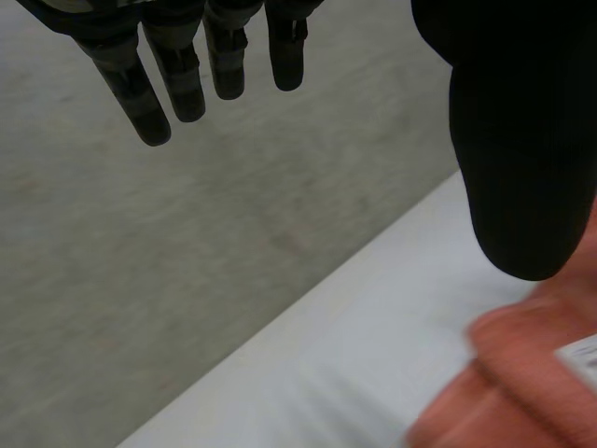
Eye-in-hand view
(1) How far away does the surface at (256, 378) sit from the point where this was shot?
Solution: roughly 0.503 metres
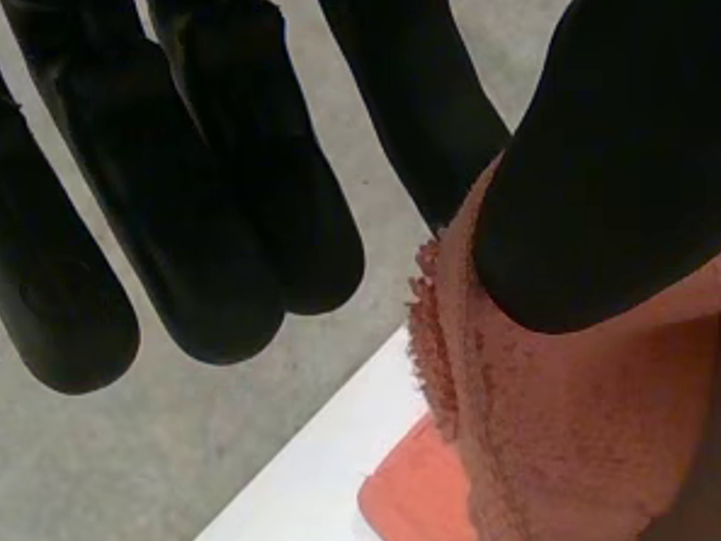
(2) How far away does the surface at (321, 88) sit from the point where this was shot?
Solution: roughly 0.639 metres
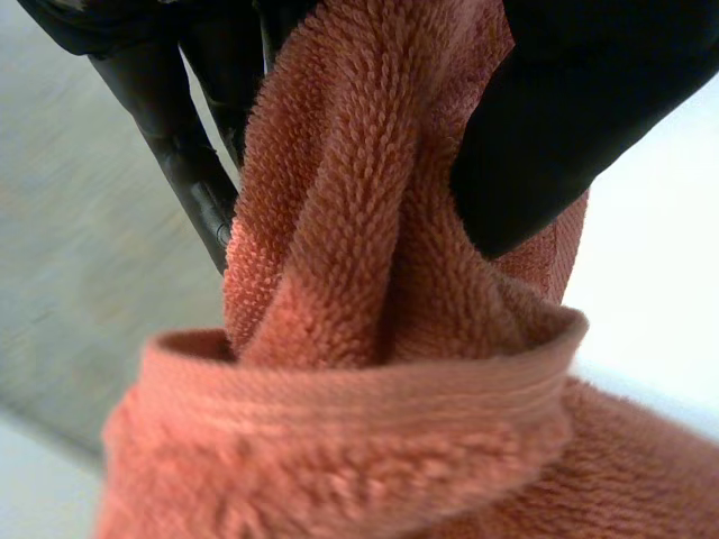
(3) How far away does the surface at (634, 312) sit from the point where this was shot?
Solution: roughly 0.389 metres
